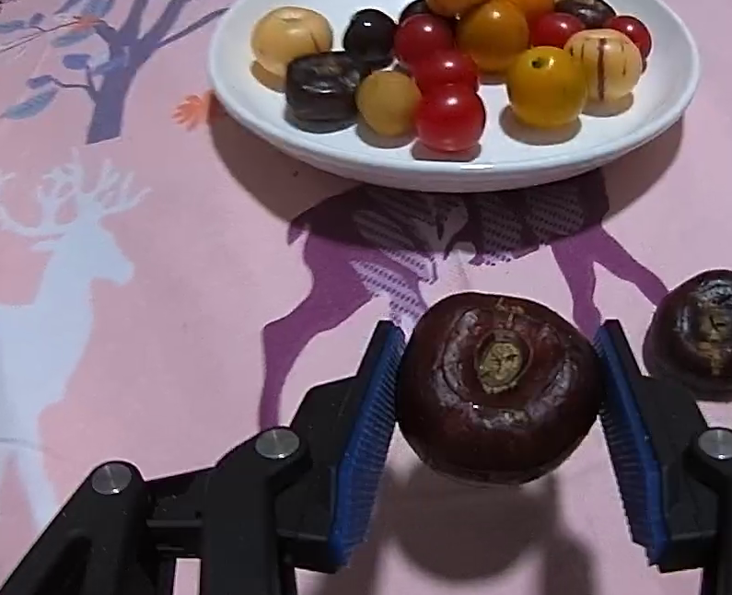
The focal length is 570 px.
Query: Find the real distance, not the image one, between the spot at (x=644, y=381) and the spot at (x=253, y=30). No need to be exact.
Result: Roughly 10 inches.
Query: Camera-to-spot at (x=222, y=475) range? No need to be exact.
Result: Roughly 3 inches.
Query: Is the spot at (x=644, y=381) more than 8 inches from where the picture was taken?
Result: No.
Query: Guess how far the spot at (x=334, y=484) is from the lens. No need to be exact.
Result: Roughly 3 inches.
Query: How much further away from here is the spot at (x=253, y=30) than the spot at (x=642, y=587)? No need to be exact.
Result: Roughly 5 inches.
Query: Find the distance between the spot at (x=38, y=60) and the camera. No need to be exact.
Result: Roughly 14 inches.
